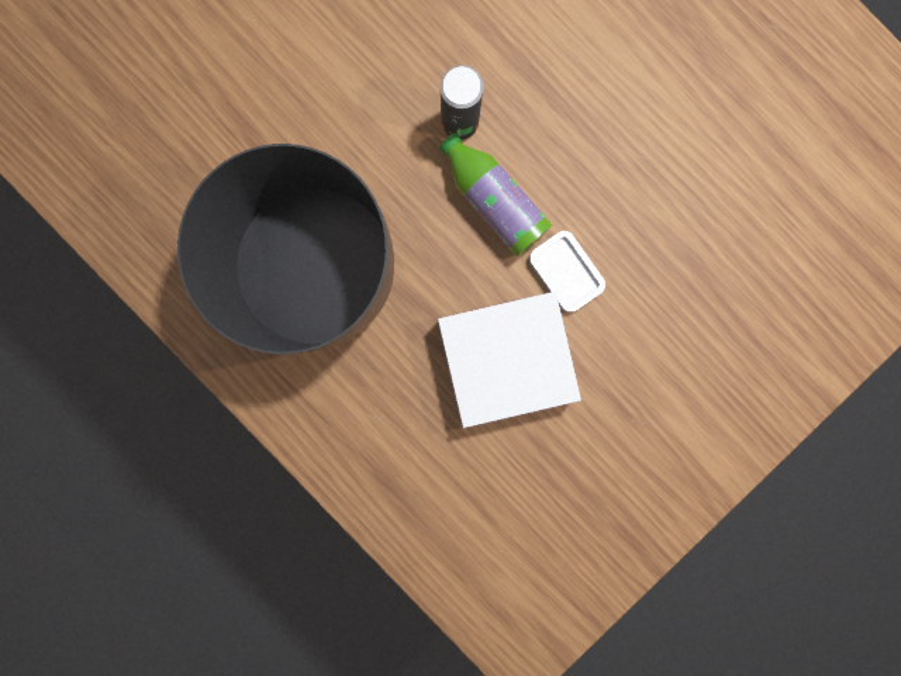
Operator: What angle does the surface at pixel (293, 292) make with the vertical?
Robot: 90 deg
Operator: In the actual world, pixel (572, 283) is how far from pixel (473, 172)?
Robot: 0.207 meters
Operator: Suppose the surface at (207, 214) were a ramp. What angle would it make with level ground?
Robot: 89 deg
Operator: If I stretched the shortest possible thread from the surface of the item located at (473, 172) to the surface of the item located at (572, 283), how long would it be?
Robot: 0.009 meters
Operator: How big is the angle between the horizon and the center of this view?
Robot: 90 deg
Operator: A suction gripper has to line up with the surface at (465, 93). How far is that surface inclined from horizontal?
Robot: 0 deg
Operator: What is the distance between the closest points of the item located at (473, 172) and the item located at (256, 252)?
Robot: 0.110 meters
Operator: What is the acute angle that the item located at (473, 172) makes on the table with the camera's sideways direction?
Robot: 49 deg
